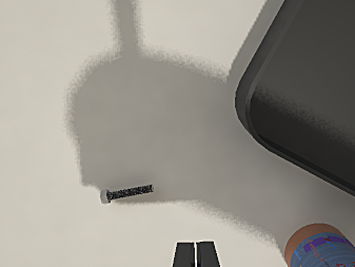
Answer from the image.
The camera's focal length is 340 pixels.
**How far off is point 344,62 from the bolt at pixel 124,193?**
6.9 inches

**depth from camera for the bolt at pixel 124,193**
9.5 inches

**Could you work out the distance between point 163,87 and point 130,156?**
2.2 inches

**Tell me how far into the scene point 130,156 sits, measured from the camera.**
9.6 inches

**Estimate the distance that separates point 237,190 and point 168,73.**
3.9 inches

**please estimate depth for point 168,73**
9.1 inches

